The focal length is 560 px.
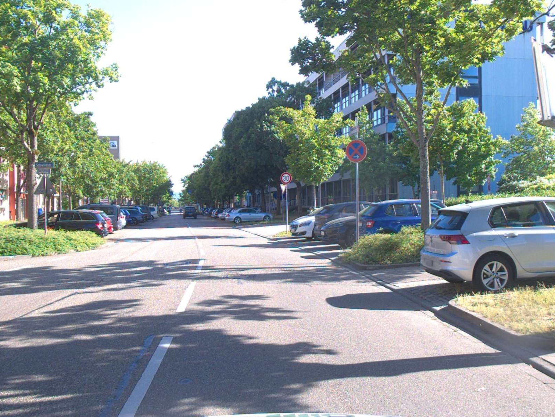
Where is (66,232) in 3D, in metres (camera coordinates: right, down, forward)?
(-8.12, 0.89, 21.60)

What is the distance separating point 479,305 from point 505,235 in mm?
1616

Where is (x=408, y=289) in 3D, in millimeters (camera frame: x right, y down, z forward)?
(2356, 1398, 10085)

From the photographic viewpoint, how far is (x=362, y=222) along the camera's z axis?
17.3 meters

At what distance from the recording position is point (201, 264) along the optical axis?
14331 millimetres

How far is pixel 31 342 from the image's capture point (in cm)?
644

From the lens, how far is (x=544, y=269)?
29.4ft

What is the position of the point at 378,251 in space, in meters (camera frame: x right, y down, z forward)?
(2.56, 1.02, 14.14)

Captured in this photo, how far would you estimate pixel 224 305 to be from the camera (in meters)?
8.63

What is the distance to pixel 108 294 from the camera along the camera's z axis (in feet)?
32.1

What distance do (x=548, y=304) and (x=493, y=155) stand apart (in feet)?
135

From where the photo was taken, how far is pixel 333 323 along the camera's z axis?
24.2 feet

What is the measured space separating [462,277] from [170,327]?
15.6ft

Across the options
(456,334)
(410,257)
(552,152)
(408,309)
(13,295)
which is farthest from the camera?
(552,152)

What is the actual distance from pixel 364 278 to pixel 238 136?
3880cm

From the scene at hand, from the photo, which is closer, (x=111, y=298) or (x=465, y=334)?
(x=465, y=334)

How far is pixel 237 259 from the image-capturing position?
15.8m

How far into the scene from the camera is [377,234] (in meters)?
16.6

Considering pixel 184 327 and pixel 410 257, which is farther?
pixel 410 257

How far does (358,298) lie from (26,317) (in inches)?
203

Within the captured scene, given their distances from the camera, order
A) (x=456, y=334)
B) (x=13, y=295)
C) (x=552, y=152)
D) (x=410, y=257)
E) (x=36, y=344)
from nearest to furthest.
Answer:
(x=36, y=344) < (x=456, y=334) < (x=13, y=295) < (x=410, y=257) < (x=552, y=152)

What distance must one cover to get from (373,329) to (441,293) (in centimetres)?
298

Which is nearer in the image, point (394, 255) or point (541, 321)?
point (541, 321)
